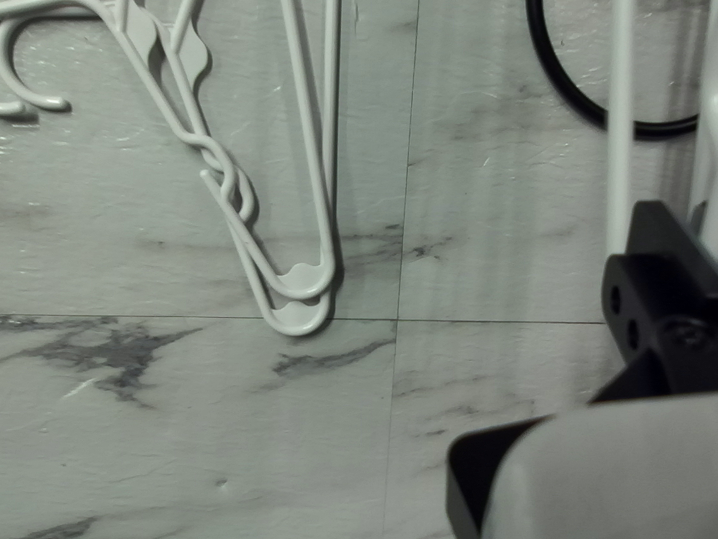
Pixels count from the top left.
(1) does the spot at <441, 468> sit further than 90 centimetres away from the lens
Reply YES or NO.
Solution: NO
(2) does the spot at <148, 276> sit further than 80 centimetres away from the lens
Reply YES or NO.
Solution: NO
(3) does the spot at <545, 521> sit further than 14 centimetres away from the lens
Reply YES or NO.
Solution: NO
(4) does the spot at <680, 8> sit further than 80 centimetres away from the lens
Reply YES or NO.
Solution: NO
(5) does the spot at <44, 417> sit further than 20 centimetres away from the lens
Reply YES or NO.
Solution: YES
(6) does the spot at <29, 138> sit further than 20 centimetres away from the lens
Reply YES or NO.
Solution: YES
